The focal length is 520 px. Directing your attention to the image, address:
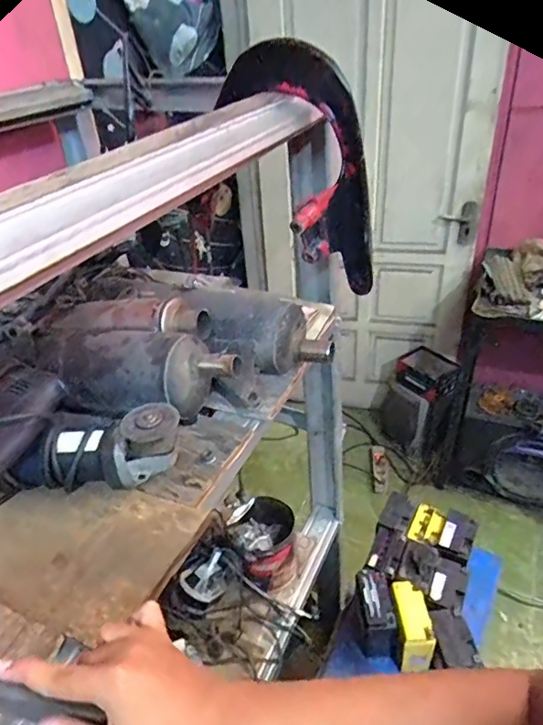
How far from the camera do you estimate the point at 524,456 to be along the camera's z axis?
65.20 inches

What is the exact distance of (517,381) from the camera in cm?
183.1

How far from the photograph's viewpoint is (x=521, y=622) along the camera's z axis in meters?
1.473

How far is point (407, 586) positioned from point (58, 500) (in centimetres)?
69.5

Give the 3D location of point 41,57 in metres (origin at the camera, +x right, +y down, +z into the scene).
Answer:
(-0.463, -0.614, 1.049)

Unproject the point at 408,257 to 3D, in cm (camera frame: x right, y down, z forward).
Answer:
(49.2, -37.7, 187.4)

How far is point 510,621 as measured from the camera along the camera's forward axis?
147.8 cm

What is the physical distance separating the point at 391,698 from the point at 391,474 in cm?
162.5

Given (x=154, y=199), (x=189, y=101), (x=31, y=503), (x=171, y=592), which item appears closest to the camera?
(x=154, y=199)

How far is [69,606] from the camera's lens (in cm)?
51.6

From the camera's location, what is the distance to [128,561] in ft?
1.804

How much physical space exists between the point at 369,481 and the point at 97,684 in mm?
1598

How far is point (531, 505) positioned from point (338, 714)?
1.627 meters

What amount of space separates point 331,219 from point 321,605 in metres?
1.204

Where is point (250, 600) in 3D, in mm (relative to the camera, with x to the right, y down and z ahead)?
(-43, 496, 1088)

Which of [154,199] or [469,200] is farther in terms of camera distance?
[469,200]

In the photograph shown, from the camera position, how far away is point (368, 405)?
230.2 cm

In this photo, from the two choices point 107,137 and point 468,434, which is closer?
point 107,137

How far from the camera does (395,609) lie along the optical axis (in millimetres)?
992

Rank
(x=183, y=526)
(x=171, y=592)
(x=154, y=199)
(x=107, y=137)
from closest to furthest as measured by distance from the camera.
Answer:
1. (x=154, y=199)
2. (x=183, y=526)
3. (x=171, y=592)
4. (x=107, y=137)

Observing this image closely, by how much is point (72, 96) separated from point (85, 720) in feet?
3.210

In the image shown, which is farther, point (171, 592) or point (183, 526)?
point (171, 592)

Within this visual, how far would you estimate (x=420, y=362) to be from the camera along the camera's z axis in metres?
1.900
